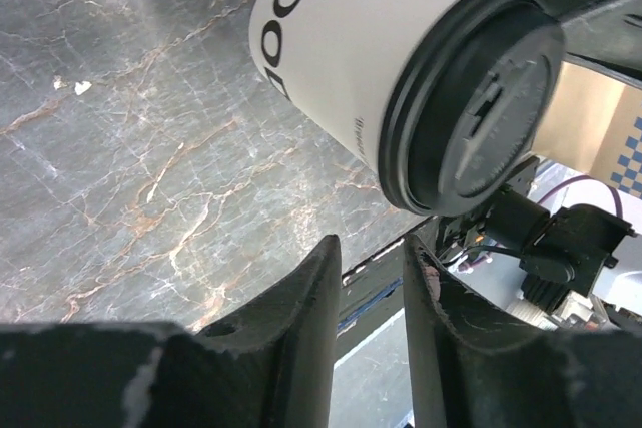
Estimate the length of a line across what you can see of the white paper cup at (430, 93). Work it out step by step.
Physical size: about 11.1 cm
Edge pixels: (272, 83), (547, 102)
Size in pixels = sqrt((547 - 272)^2 + (102 - 83)^2) = 276 px
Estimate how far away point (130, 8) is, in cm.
16.3
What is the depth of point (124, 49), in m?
0.168
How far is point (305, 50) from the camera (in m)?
0.158
